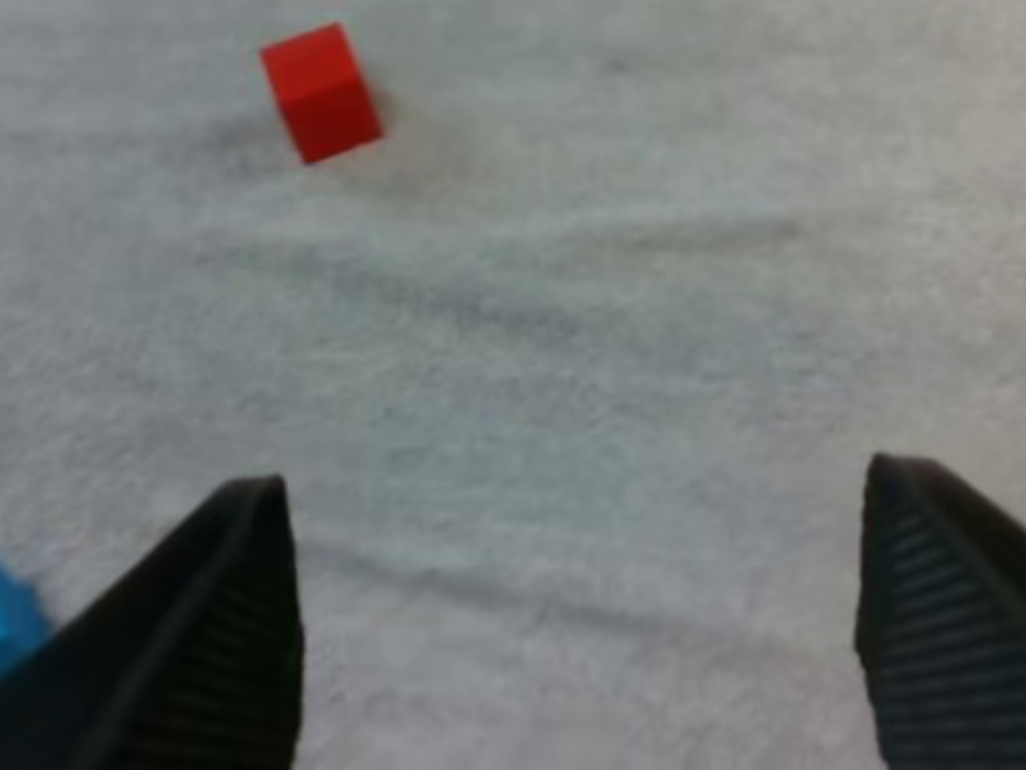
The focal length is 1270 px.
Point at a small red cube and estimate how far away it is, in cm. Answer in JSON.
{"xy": [313, 72], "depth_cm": 55.5}
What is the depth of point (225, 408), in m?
0.497
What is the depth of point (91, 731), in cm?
7.8
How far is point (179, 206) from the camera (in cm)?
57.2
